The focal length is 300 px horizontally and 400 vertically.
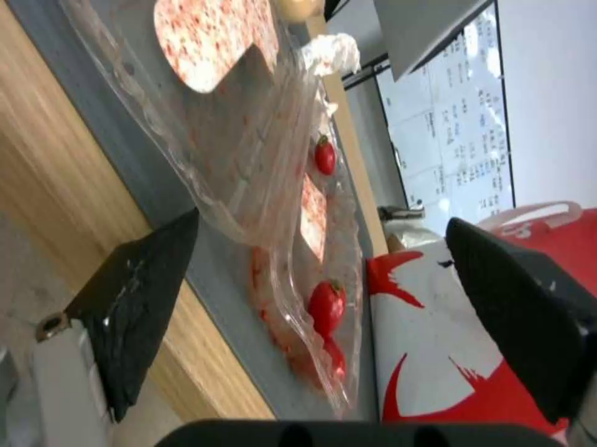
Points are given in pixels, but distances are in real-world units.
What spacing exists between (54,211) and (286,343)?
0.113 meters

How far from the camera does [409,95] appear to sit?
2664mm

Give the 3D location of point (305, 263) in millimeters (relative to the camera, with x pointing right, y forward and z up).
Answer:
(5, 197, -19)

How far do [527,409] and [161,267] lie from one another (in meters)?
0.304

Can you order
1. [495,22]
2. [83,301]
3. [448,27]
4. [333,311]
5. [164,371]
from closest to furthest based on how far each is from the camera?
[83,301], [164,371], [333,311], [448,27], [495,22]

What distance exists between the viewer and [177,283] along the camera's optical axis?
0.333 feet

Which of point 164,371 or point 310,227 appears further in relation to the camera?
point 310,227

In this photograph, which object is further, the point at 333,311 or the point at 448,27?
the point at 448,27

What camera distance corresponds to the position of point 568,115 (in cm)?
233.3

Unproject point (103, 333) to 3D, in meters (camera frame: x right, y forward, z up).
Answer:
(-0.044, 0.067, -0.018)

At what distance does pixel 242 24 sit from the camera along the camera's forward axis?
17.3cm

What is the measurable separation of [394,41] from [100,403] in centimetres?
184.6

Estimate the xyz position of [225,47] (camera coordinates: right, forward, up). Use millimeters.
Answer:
(-37, 154, 68)

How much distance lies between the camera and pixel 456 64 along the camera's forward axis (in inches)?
96.14

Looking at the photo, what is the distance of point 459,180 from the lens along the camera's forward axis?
287.5 centimetres

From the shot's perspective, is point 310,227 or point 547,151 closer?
point 310,227

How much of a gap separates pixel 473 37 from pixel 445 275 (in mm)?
2557

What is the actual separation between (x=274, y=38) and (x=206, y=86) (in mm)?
101

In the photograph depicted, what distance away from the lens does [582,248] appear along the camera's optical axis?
0.273 metres

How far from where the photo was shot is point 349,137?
603mm

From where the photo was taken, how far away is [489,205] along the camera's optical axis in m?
2.864

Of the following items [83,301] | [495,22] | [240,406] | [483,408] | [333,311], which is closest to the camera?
[83,301]

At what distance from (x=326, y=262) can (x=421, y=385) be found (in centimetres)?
17.6
